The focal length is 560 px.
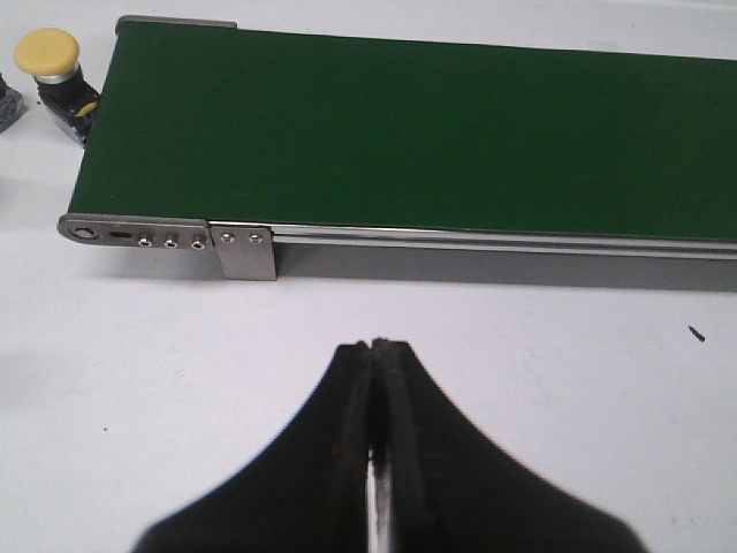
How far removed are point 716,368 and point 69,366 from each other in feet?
1.336

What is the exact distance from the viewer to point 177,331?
35.5 centimetres

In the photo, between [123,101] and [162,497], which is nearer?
[162,497]

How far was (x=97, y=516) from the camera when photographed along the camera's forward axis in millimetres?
305

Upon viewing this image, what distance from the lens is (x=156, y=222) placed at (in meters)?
0.309

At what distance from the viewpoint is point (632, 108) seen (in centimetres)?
37.8

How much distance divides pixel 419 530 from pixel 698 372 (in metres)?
0.373

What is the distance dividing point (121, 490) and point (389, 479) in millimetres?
276

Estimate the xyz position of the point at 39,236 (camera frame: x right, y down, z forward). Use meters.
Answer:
(-0.217, -0.009, 0.375)

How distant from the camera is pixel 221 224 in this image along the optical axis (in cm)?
31.5

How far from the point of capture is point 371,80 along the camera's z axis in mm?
372

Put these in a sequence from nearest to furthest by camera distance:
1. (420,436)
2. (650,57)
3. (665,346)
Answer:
(420,436)
(665,346)
(650,57)

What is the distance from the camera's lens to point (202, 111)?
35.0 cm

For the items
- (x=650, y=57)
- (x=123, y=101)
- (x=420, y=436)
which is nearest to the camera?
(x=420, y=436)

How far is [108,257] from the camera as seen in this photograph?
0.373 meters

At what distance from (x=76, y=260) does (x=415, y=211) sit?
0.732 feet

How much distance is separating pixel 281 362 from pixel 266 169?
119 mm

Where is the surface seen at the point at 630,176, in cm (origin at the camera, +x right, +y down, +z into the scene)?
(16.2, -4.6, 35.2)

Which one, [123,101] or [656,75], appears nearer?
[123,101]

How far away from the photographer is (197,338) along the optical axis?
354mm

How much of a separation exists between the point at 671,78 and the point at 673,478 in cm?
26.2

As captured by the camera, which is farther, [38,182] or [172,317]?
[38,182]

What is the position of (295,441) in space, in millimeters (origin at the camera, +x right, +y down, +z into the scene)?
(-11, 27, 80)
